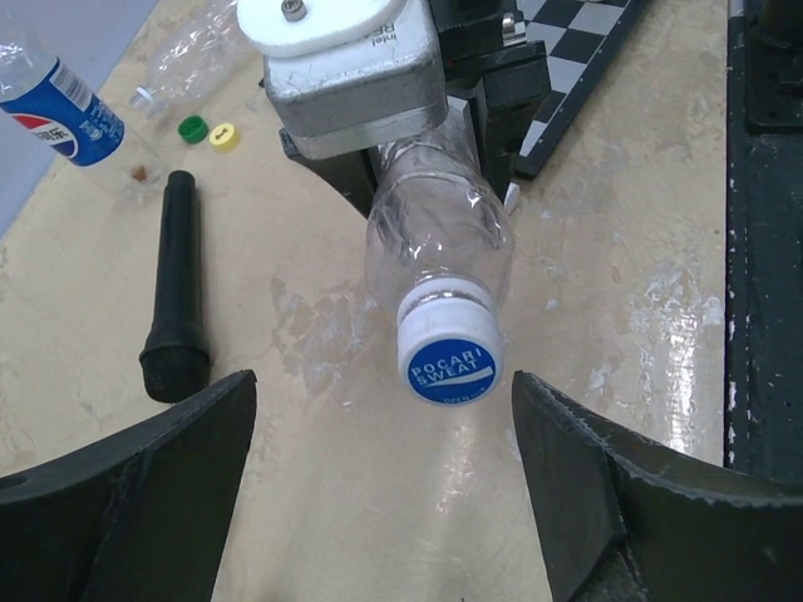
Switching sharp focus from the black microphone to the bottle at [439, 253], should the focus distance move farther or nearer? nearer
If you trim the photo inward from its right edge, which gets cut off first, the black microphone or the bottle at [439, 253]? the bottle
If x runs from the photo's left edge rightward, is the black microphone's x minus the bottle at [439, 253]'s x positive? no
